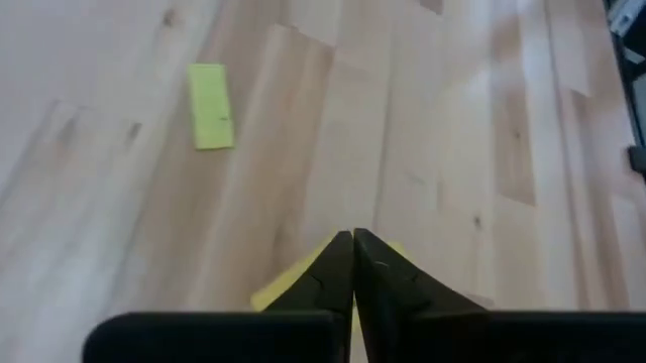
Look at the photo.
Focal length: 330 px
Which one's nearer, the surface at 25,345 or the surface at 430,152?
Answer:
The surface at 25,345
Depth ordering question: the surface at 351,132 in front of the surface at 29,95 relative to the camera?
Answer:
Nope
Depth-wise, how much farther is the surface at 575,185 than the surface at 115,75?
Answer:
10.3 centimetres
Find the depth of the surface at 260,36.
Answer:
21.0 centimetres
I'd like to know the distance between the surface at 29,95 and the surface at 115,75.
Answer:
3.8 centimetres
